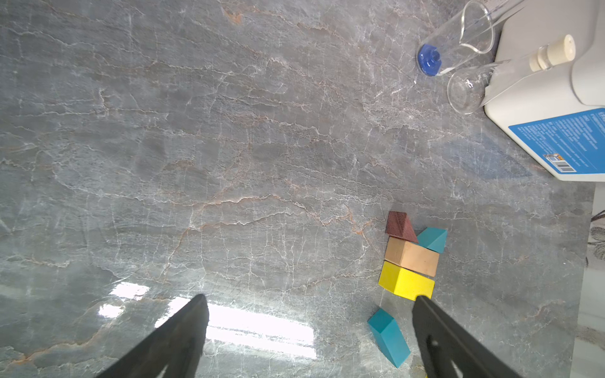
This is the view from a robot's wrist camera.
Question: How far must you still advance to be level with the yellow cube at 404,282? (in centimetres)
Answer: About 11.0 cm.

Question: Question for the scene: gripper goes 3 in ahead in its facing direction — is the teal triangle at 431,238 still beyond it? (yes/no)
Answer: Yes.

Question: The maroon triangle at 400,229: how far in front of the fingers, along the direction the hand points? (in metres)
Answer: About 0.142 m.

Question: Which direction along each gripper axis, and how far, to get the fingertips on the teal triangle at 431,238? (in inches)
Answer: Right by 6.4 in, down by 3.6 in, forward by 6.1 in.

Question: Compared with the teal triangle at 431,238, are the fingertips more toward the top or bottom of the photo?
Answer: Bottom.

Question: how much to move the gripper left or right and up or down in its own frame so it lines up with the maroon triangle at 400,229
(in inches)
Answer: Right by 4.3 in, down by 2.6 in.

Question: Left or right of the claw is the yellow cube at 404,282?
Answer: Right.

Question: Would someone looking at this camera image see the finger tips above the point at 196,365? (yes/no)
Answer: Yes.

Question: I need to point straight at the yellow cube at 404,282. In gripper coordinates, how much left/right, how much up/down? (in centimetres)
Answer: Right by 11.2 cm, down by 11.6 cm.

